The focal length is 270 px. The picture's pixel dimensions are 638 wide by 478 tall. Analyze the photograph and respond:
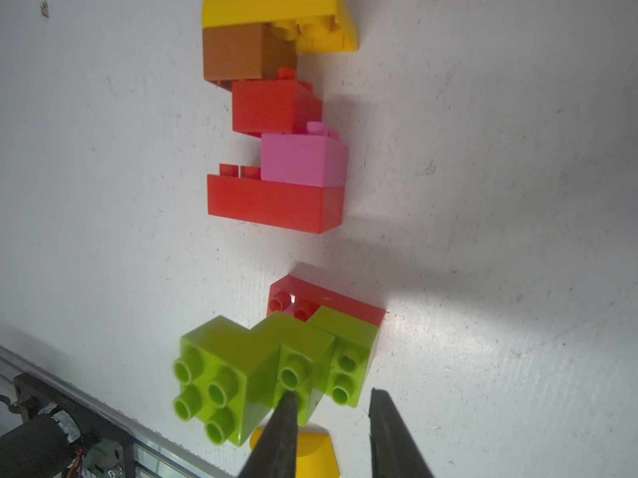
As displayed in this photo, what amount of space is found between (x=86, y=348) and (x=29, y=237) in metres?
0.113

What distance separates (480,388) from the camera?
13.4 centimetres

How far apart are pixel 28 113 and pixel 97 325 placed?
174mm

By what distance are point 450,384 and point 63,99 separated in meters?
0.315

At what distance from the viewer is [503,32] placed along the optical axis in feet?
0.348

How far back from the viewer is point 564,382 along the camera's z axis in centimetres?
12.1

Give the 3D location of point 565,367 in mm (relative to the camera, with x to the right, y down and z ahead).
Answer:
(110, 54, 119)

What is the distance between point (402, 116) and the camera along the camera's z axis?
0.405 ft

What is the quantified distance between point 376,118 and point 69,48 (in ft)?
0.726

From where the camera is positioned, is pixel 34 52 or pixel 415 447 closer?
pixel 415 447

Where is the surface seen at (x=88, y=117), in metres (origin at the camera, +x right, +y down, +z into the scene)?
(-0.168, -0.082, 0.195)

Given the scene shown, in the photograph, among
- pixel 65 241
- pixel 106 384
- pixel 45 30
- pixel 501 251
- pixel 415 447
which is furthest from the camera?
pixel 106 384

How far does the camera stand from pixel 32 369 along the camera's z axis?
30.0cm

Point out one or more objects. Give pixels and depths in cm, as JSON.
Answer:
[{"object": "joined column", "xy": [277, 137], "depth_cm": 11.4}, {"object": "lime green brick", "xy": [348, 368], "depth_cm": 10.9}]

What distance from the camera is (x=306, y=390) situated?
96 mm

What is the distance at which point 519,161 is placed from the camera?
0.367ft

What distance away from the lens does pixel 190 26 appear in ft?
0.501

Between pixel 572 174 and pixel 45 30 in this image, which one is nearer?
pixel 572 174
